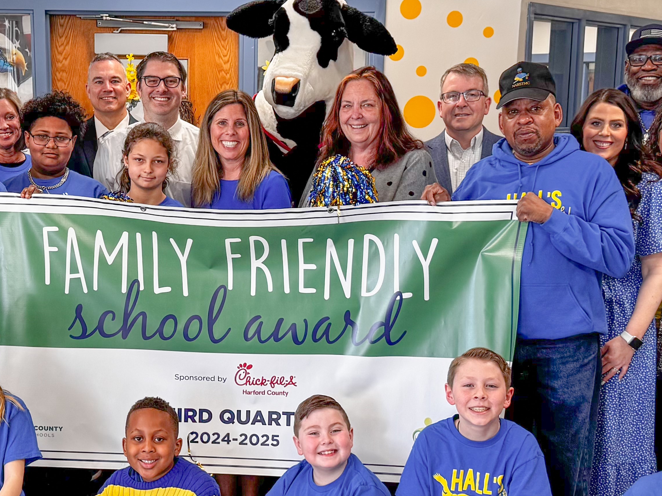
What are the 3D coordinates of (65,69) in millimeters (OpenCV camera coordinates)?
(-1569, -1053, 6021)

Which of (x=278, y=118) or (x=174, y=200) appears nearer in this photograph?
(x=174, y=200)

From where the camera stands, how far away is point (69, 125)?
342cm

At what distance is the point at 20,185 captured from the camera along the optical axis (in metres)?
3.36

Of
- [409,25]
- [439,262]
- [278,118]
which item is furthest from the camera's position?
[409,25]

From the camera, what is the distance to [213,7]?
5.94 metres

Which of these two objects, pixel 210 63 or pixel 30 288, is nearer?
pixel 30 288

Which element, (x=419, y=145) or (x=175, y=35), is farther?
(x=175, y=35)

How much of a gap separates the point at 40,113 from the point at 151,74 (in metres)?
0.65

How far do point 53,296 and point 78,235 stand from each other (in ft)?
0.69

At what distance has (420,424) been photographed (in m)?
3.17

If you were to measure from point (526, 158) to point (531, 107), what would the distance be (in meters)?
0.16

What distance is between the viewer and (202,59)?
241 inches

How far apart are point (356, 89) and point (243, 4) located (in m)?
2.34

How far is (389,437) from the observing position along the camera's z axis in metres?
3.18

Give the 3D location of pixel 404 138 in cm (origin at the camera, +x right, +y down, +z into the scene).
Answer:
(23, -35, 341)

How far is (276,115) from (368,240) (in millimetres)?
1315

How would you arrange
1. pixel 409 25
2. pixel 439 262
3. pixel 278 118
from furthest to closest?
pixel 409 25 → pixel 278 118 → pixel 439 262

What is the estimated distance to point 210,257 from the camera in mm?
3196

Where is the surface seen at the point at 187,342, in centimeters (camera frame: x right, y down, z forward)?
(-45, 30, 319)

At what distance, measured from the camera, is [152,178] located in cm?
328

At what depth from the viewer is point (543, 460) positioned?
9.34 ft

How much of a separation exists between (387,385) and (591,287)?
66 cm
